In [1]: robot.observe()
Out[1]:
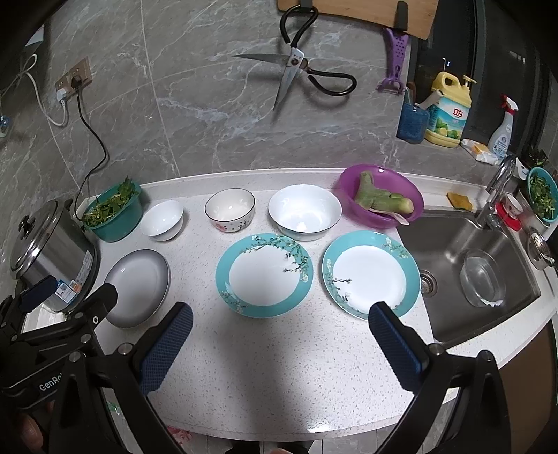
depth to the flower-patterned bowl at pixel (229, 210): 52.6 cm
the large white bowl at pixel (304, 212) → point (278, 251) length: 13.8 cm
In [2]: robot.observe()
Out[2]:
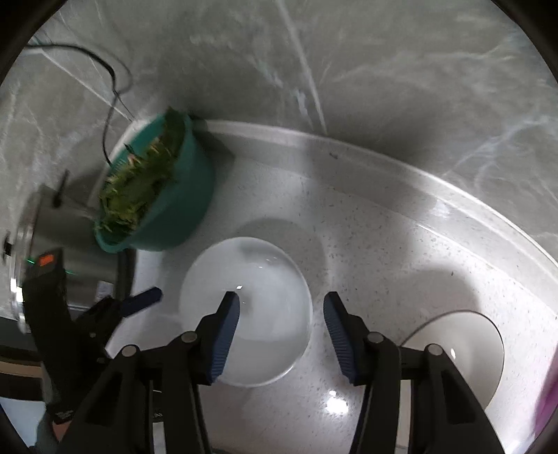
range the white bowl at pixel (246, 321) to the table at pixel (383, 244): 14.7 cm
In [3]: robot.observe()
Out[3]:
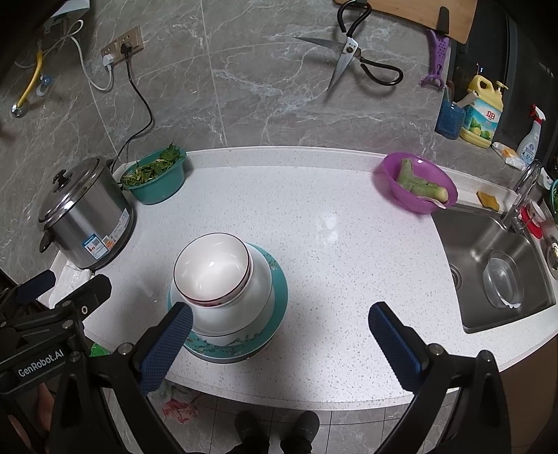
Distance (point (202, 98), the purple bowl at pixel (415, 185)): 60.7 cm
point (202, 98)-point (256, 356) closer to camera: Point (256, 356)
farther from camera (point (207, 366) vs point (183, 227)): Point (183, 227)
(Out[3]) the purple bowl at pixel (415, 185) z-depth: 45.8 cm
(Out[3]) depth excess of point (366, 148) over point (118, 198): 11.4 cm
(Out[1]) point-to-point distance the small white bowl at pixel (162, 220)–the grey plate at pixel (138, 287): 19.7 cm
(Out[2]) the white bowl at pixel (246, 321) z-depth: 19.5 cm
